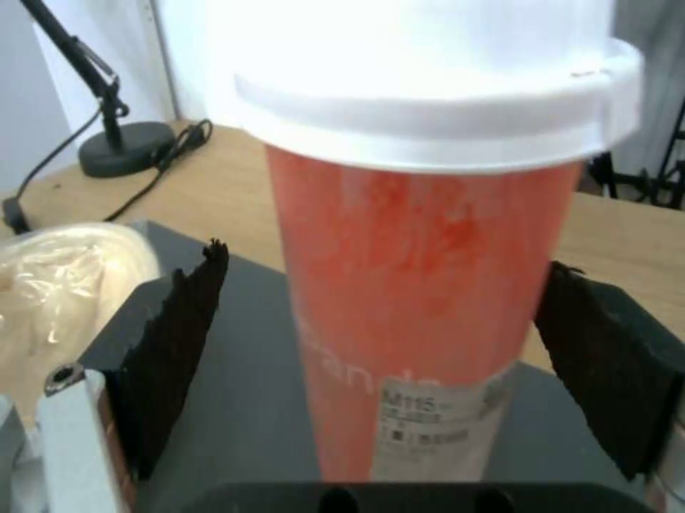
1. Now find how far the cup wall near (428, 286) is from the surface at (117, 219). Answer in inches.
About 18.6 in
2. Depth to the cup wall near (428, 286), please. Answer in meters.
About 0.065 m
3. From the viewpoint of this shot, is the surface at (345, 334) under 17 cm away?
Yes
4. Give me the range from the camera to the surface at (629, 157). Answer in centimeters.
About 242.1 cm
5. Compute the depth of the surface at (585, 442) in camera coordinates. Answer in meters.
About 0.207 m
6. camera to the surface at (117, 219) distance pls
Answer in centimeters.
About 42.9 cm
